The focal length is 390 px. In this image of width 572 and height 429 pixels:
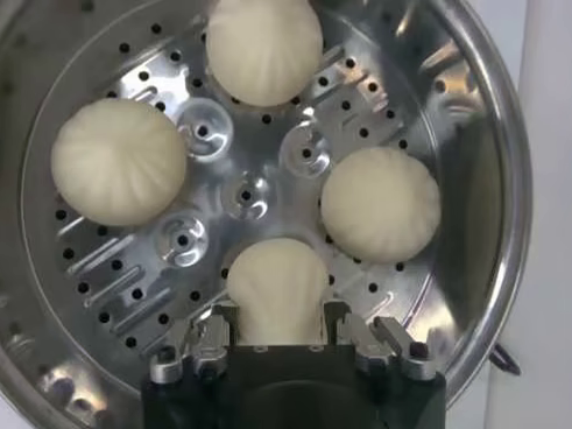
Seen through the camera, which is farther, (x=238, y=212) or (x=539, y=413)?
(x=539, y=413)

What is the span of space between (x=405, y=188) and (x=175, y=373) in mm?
160

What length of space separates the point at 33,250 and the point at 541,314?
0.501m

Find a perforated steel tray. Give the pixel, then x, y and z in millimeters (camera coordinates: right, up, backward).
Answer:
[136, 297], at (-97, -54, -242)

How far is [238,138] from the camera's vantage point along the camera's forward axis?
0.251 meters

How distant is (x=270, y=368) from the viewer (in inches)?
5.82

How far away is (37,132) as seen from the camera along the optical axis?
22.5 cm

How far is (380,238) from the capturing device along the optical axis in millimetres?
229

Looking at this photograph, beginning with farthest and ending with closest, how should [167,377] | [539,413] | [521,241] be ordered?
[539,413] → [521,241] → [167,377]

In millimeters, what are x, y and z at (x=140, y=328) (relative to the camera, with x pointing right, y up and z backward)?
(-94, -73, -241)

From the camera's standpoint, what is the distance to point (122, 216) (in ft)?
0.689

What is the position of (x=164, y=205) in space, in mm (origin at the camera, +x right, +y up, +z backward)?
(-71, 5, -220)

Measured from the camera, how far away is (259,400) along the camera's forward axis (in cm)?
12.8

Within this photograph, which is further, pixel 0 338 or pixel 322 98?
pixel 322 98

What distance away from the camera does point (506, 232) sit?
21.3 cm

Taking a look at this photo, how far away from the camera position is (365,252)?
0.237 meters

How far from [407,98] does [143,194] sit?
0.179m

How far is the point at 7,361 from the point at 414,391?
17.4 centimetres
